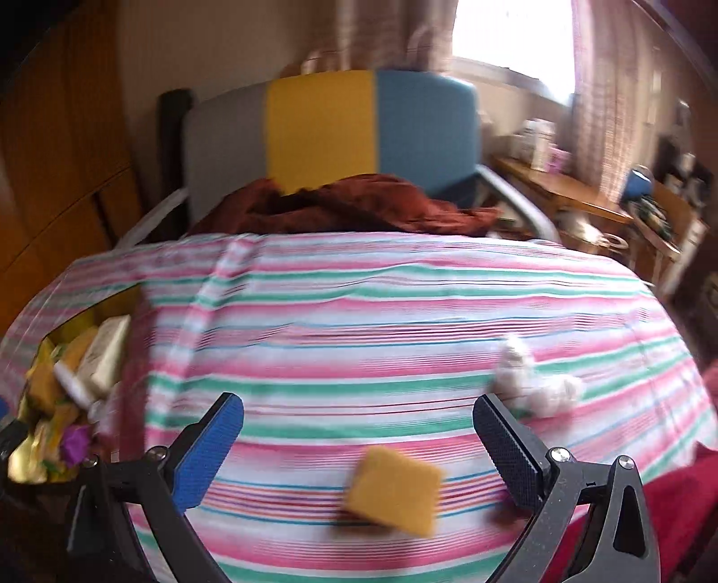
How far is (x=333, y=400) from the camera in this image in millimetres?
246

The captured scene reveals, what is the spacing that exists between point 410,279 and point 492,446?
0.991ft

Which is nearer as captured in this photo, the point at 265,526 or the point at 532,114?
the point at 265,526

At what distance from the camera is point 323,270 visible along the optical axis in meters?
0.388

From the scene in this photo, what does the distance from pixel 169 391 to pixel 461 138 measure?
3.458 feet

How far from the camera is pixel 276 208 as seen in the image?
0.580 m

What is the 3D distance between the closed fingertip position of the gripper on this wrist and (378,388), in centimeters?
13.3

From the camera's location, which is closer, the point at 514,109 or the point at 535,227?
the point at 535,227

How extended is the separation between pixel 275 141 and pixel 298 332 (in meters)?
0.818

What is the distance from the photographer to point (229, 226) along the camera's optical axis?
1.829ft

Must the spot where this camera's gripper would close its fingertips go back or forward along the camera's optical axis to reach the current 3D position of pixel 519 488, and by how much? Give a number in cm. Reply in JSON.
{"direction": "back", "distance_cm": 6.7}

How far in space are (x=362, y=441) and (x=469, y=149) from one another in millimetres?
988

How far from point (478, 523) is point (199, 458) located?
0.682 ft

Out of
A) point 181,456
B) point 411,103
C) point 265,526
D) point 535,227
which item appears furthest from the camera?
point 411,103

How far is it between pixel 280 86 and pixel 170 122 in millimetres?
525

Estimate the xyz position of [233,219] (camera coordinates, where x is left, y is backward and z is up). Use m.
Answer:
(0.282, -0.559, 0.215)

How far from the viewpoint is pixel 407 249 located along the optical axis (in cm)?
42.6

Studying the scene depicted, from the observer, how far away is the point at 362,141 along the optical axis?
79.7 centimetres

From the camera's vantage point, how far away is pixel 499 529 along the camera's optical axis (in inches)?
5.83

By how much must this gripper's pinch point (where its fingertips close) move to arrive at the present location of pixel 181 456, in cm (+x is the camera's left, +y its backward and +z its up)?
(5.3, 6.8, -0.6)

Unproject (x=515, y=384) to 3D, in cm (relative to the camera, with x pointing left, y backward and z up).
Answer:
(-15.2, -22.9, -6.8)

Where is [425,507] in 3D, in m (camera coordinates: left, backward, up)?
(-0.045, -0.147, -0.129)

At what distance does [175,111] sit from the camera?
29.07 inches

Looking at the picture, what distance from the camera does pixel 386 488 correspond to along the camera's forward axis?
0.158 metres

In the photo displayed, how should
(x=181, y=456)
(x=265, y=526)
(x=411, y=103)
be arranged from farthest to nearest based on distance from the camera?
(x=411, y=103) → (x=265, y=526) → (x=181, y=456)

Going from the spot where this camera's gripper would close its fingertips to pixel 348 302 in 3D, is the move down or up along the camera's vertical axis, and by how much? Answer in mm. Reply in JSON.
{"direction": "up", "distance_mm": 50}

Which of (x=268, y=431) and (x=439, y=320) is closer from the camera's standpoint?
(x=268, y=431)
